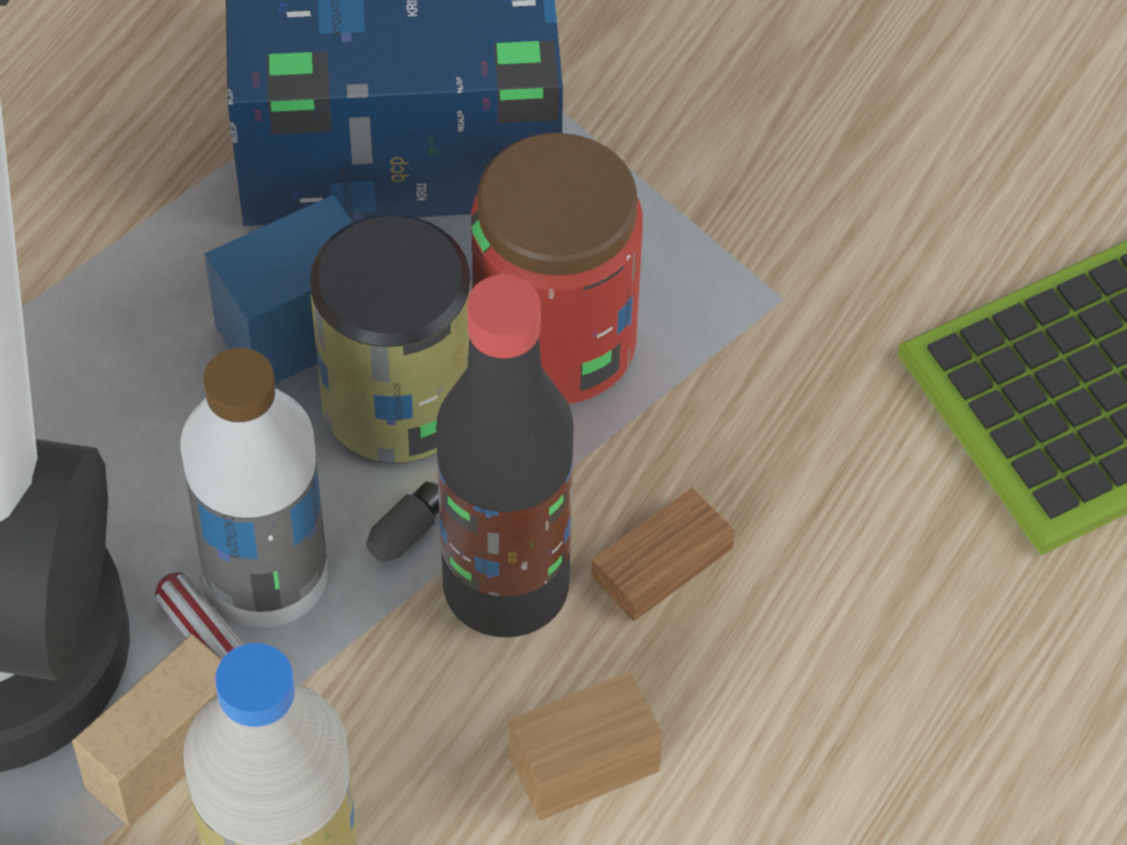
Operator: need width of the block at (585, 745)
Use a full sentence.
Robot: The block at (585, 745) is approximately 0.07 m in width.
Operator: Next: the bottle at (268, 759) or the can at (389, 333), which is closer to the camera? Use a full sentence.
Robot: Between the can at (389, 333) and the bottle at (268, 759), the nearer to the camera turns out to be the bottle.
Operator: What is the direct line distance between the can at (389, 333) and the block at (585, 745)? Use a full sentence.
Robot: The segment joining the can at (389, 333) and the block at (585, 745) has a length of 0.21 m.
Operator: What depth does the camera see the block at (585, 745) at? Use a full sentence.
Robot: The scene depth at the block at (585, 745) is 1.38 m.
